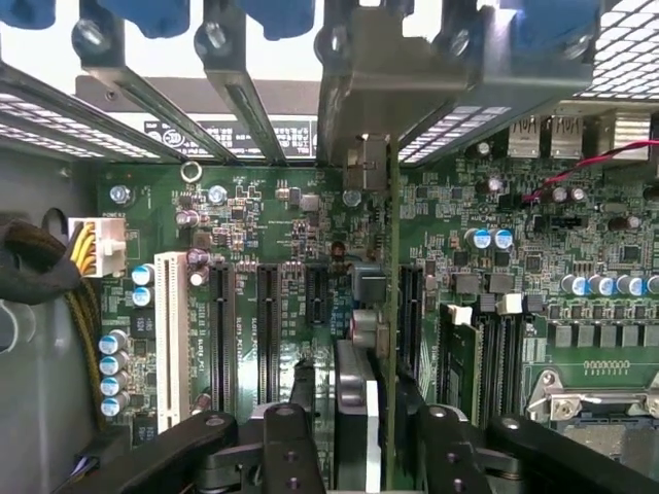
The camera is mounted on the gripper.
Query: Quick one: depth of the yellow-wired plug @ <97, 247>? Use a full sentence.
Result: Along the camera's viewing axis, the yellow-wired plug @ <97, 247> is 152 millimetres out.
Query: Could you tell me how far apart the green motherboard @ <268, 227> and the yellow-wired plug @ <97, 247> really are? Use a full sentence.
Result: The estimated distance from the yellow-wired plug @ <97, 247> to the green motherboard @ <268, 227> is 67 millimetres.
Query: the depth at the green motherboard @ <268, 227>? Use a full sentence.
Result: From where the picture was taken, the green motherboard @ <268, 227> is about 177 millimetres away.
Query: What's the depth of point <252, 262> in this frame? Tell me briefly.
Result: Measured from the camera, point <252, 262> is 177 millimetres away.
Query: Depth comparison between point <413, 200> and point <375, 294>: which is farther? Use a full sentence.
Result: In terms of distance to the camera, between point <413, 200> and point <375, 294> the larger belongs to point <413, 200>.
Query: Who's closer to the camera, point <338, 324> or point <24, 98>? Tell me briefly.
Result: Depth-wise, of point <338, 324> and point <24, 98>, the nearer is point <24, 98>.
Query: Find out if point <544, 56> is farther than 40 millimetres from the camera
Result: Yes
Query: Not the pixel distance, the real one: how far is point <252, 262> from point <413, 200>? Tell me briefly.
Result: The straight-line distance between point <252, 262> and point <413, 200> is 76 millimetres.
